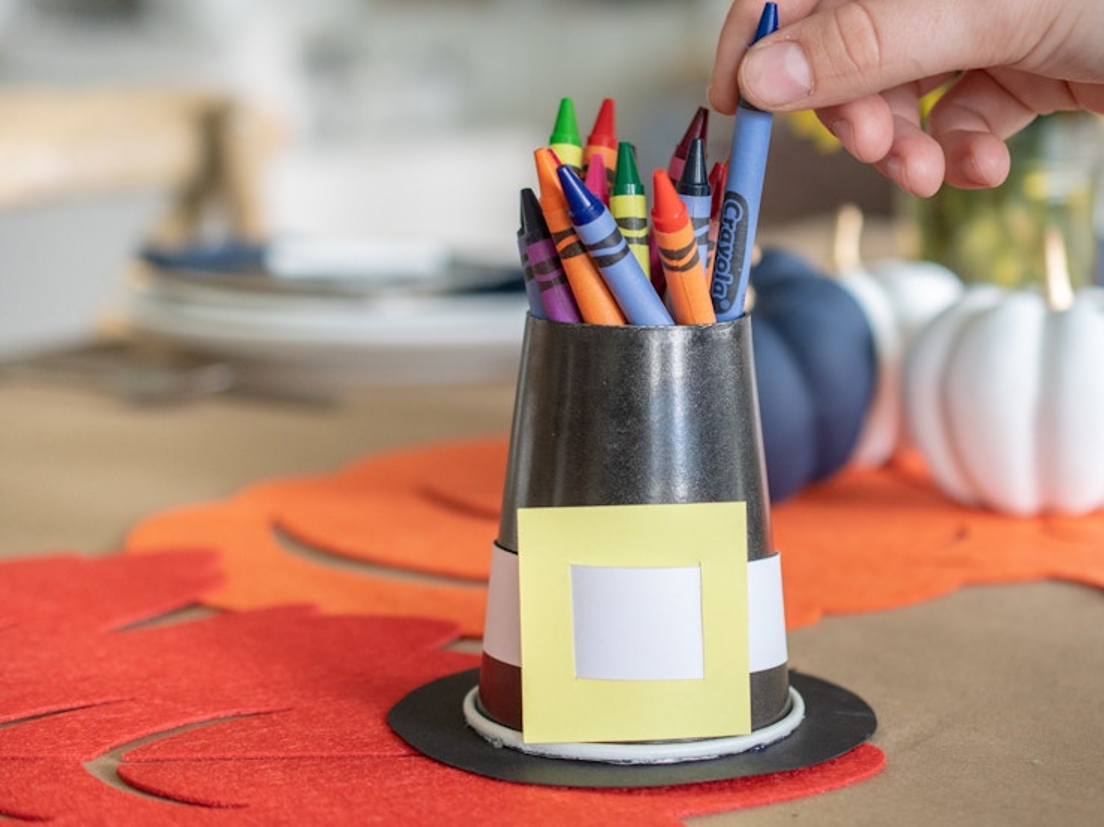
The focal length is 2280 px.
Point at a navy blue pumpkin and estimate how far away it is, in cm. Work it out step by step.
Position in the image: (808, 371)
Opposite edges: (802, 257), (811, 482)
Apparent size = sqrt((811 - 802)^2 + (482 - 257)^2) = 225 px
True size ≈ 6.8 cm
Depth = focal length * true size / apparent size = 2280 * 6.8 / 225 = 68.9 cm
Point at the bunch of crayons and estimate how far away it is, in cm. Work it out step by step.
Position in the image: (635, 232)
Opposite edges: (524, 274), (763, 169)
Apparent size = sqrt((763 - 524)^2 + (274 - 169)^2) = 261 px
True size ≈ 5.4 cm
Depth = focal length * true size / apparent size = 2280 * 5.4 / 261 = 47.2 cm
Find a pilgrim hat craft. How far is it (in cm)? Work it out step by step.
Position in the image: (635, 572)
Opposite edges: (626, 782), (657, 172)
Apparent size = sqrt((657 - 626)^2 + (782 - 172)^2) = 611 px
True size ≈ 12.5 cm
Depth = focal length * true size / apparent size = 2280 * 12.5 / 611 = 46.6 cm
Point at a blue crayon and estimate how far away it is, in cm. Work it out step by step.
Position in the image: (741, 196)
Opposite edges: (723, 319), (771, 2)
Apparent size = sqrt((771 - 723)^2 + (319 - 2)^2) = 321 px
True size ≈ 6.6 cm
Depth = focal length * true size / apparent size = 2280 * 6.6 / 321 = 46.9 cm
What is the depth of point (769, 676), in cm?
47.4
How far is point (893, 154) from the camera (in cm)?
52.7
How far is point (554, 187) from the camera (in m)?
0.459
